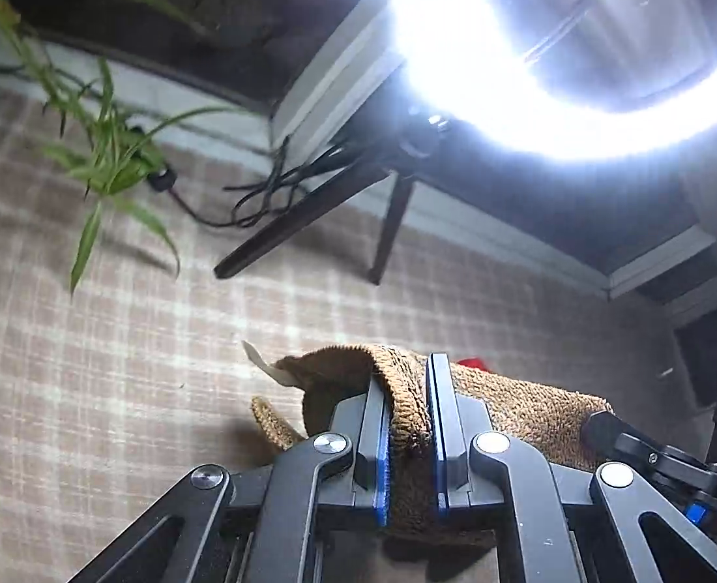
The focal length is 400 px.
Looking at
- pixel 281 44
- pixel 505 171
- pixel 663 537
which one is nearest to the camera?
pixel 663 537

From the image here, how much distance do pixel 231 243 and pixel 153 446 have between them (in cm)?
18.2

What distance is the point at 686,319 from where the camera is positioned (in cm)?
118.9

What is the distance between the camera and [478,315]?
0.506 meters

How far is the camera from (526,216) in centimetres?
61.8

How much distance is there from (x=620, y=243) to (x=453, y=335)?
1.839ft

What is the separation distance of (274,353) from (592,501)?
11.01 inches

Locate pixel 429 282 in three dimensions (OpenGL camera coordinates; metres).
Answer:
(0.085, 0.010, -0.478)

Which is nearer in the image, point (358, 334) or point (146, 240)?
point (146, 240)

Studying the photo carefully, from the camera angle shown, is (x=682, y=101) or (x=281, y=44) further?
(x=281, y=44)

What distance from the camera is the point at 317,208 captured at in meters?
0.290

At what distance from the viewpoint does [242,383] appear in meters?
0.288

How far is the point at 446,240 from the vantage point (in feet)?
1.797

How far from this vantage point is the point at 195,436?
24.7cm

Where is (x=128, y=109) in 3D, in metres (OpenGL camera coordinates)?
(-0.230, 0.167, -0.315)

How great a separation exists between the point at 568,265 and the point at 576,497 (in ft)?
2.677

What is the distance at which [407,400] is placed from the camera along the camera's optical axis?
0.103 meters
